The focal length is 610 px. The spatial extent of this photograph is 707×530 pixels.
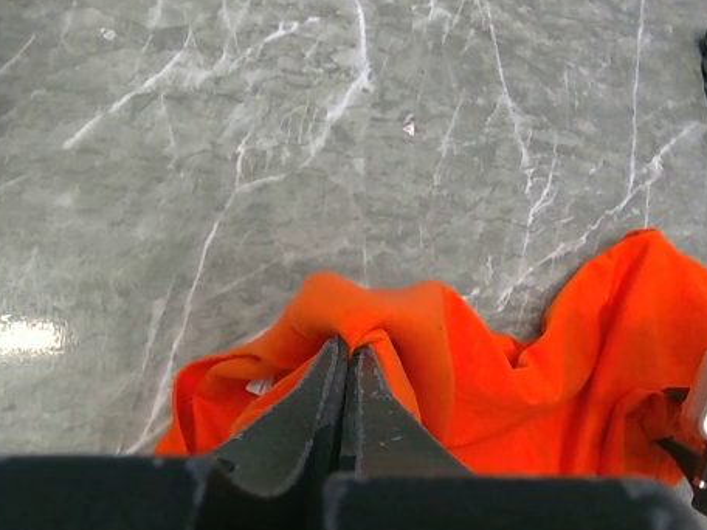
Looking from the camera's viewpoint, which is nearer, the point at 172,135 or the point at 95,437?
the point at 95,437

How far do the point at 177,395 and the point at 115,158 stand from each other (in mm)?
120

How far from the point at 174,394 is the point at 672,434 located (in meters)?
0.28

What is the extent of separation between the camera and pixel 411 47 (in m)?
0.40

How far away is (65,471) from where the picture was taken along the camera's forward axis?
34mm

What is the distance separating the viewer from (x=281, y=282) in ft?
1.06

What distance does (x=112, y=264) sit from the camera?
0.29m

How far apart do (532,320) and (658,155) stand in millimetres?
206

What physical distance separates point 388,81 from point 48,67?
0.19m

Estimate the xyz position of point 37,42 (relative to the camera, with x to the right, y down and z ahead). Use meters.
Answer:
(-0.152, -0.107, 0.300)

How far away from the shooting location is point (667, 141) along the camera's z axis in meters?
0.50

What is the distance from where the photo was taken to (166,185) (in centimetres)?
31.1

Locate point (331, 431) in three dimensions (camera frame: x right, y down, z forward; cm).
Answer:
(-0.3, 2.6, 9.2)

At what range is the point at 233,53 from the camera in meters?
0.34

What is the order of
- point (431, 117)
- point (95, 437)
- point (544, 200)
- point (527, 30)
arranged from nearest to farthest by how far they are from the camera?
point (95, 437)
point (431, 117)
point (544, 200)
point (527, 30)

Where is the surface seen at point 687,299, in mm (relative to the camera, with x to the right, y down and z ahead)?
(231, 24, 407)

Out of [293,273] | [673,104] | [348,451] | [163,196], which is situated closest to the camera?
[348,451]

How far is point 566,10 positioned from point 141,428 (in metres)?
0.43

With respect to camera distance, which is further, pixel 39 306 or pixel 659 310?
pixel 659 310

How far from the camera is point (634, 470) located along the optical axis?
36.2 centimetres

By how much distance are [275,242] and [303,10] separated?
148 millimetres

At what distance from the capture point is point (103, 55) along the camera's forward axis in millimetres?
312
